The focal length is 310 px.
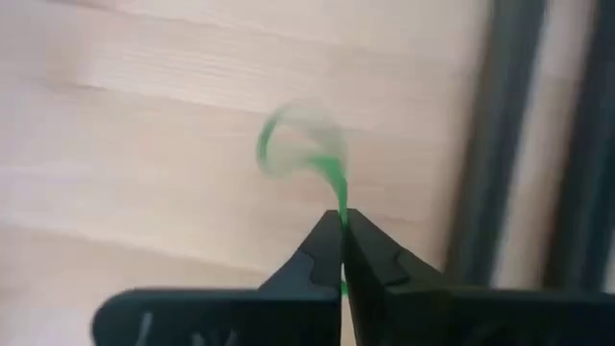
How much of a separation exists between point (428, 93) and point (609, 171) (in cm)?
10.0

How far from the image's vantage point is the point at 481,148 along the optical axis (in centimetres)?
16.9

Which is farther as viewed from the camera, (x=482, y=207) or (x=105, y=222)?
(x=105, y=222)

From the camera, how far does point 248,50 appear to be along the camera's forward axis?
17.6cm

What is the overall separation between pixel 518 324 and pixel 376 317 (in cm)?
3.3

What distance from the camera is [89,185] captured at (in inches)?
7.31

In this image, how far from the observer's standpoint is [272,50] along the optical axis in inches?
6.91

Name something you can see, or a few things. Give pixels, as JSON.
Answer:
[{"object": "green rubber band", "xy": [300, 144]}]

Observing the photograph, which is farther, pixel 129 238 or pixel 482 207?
pixel 129 238

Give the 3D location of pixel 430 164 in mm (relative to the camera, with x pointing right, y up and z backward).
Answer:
(69, 4, -175)

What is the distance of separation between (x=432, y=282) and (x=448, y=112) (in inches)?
5.43

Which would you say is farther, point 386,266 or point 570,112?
point 570,112

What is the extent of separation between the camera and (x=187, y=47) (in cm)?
17.8

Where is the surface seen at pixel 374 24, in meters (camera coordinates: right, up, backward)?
(0.037, 0.082, -0.172)

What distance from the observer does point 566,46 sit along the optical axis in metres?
0.17

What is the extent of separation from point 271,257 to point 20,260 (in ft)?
0.51

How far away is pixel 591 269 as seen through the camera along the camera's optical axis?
163mm

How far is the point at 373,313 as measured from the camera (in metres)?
0.07
